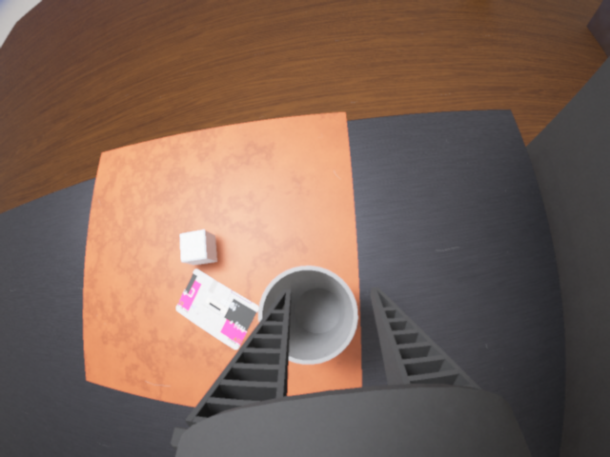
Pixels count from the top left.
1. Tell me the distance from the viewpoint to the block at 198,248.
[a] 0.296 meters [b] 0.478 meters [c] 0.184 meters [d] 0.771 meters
a
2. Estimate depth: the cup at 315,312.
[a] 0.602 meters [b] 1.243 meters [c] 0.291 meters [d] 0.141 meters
c
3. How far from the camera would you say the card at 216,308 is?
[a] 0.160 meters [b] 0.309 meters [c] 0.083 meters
b
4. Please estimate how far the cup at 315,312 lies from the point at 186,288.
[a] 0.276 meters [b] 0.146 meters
b
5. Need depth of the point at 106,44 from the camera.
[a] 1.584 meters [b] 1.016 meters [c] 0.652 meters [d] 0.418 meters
a
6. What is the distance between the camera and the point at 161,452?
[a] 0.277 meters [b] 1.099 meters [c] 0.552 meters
a
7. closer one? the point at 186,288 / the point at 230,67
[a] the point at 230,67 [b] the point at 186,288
b
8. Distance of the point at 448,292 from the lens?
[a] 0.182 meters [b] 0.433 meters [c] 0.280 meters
c
